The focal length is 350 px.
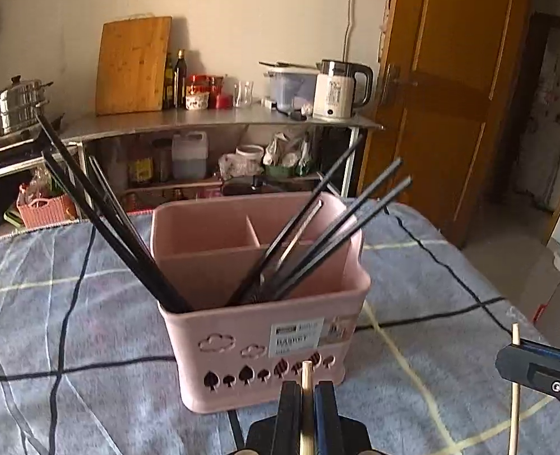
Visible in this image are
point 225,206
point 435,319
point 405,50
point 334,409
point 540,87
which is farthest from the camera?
point 540,87

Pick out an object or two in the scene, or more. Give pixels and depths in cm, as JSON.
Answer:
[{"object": "metal shelf", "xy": [225, 120], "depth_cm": 118.2}, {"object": "pink utensil basket", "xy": [258, 336], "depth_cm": 22.5}]

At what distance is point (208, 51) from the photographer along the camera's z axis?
1400mm

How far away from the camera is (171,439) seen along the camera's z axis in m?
0.219

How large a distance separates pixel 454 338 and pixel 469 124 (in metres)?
1.524

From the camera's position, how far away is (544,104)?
2.544m

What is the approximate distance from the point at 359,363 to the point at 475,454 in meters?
0.141

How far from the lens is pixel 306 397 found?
0.355 feet

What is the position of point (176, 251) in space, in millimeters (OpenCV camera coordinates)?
(-82, 17, 266)

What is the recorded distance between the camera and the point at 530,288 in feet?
5.609

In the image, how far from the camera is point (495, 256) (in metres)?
1.971

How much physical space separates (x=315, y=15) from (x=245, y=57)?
38.7 cm

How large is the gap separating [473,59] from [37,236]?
1.737 m

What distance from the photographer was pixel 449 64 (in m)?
1.305

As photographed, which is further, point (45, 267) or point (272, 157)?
point (272, 157)

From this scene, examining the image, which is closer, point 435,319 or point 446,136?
point 435,319

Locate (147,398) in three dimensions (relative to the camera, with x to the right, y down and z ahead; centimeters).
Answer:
(-11.6, 13.9, 25.1)

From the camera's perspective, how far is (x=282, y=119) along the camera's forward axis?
1235mm
